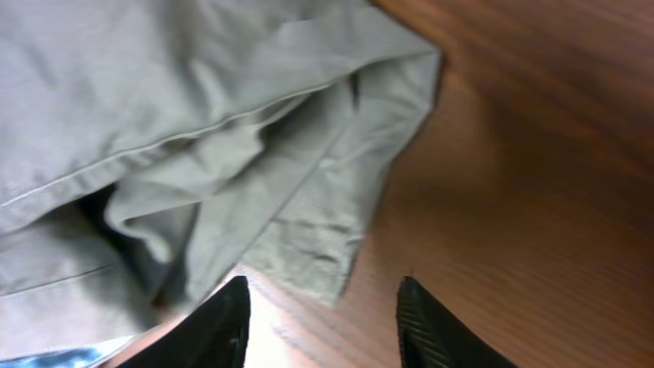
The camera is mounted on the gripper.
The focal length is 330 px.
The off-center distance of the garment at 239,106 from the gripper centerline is 3 cm to the left.
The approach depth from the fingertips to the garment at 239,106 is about 5 cm.
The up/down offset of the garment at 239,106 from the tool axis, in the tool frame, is 5 cm up.
